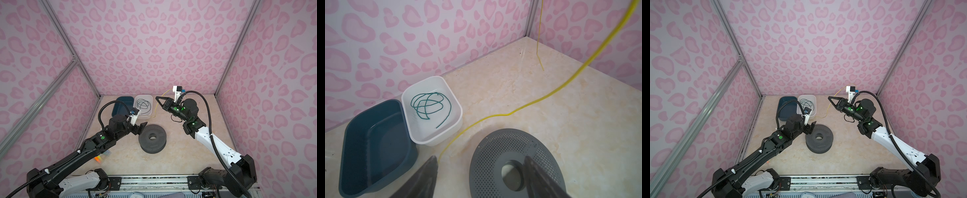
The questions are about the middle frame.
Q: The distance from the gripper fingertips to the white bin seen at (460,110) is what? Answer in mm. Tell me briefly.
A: Measured at the fingertips, my distance to the white bin seen at (460,110) is 267mm.
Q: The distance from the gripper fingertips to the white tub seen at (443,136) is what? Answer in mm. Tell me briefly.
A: Measured at the fingertips, my distance to the white tub seen at (443,136) is 264mm.
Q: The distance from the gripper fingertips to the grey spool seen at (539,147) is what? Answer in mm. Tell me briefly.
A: Measured at the fingertips, my distance to the grey spool seen at (539,147) is 236mm.
